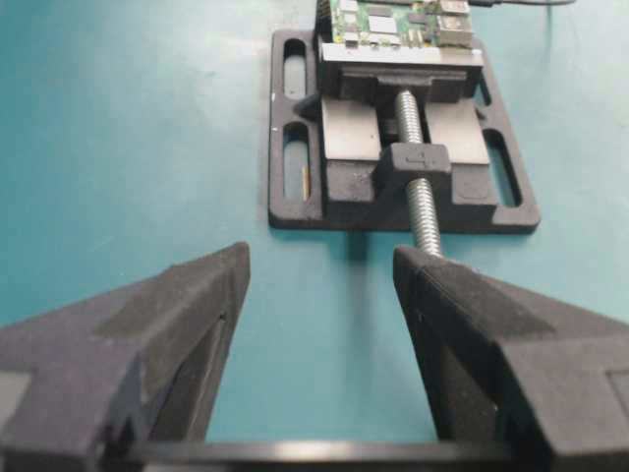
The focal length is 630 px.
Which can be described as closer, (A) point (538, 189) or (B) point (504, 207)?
(B) point (504, 207)

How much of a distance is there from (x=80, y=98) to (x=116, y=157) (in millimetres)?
66

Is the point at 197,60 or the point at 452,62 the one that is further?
the point at 197,60

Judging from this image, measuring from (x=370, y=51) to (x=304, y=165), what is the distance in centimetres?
8.2

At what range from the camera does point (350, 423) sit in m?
0.297

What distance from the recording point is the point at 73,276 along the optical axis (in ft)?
1.106

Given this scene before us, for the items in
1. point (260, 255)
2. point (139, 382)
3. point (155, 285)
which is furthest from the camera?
point (260, 255)

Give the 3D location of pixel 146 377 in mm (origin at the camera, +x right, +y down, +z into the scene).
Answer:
(-24, 22, 94)

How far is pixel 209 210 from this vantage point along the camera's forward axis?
0.374 m

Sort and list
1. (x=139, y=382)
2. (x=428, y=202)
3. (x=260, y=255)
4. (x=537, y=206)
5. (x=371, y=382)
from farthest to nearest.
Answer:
(x=537, y=206), (x=260, y=255), (x=428, y=202), (x=371, y=382), (x=139, y=382)

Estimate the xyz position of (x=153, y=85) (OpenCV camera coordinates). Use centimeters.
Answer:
(-10.6, -10.5, 44.4)

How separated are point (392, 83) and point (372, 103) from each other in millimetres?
20

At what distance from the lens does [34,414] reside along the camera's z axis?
0.090 meters

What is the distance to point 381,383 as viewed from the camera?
310mm

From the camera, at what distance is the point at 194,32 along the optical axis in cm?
48.7

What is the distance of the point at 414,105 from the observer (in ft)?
1.252

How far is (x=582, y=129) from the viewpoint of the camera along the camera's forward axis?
0.444m

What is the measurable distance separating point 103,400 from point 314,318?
0.805 feet

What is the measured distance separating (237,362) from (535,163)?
0.242m

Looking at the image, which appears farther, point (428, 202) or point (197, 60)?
point (197, 60)

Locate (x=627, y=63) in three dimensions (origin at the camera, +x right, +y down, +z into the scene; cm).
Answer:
(26.1, -13.6, 50.0)

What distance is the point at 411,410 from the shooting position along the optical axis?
0.994ft

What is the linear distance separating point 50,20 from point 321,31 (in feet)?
0.705
